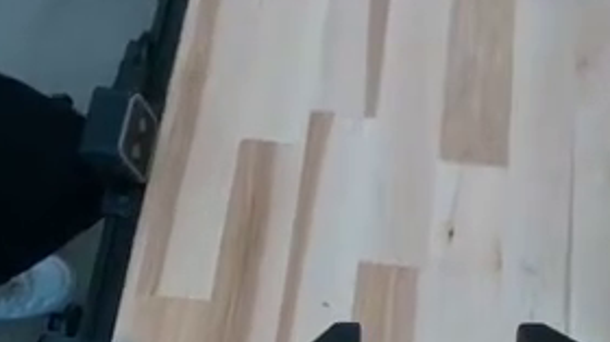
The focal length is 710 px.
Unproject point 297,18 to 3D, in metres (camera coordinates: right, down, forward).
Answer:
(-0.004, -0.107, 0.513)

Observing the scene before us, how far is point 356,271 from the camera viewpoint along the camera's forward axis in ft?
1.432

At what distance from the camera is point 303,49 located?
502 mm

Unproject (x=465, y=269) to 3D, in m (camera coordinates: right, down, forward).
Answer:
(0.101, 0.062, 0.432)

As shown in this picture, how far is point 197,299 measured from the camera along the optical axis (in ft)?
1.431

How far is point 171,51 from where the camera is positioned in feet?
1.666

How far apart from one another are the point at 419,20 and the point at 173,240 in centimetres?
22.9

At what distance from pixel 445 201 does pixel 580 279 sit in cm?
9.8

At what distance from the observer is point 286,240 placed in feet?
1.468

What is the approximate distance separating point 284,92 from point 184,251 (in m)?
0.127

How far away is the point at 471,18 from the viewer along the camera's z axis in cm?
50.4

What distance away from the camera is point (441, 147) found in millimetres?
466

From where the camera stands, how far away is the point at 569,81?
480mm

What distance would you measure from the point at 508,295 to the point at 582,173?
9.9 cm

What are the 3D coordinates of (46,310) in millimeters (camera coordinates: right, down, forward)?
(-402, 221, 1136)

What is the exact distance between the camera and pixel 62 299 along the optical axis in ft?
3.674

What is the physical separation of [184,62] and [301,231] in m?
0.149

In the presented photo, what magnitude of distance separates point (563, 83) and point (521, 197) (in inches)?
3.60
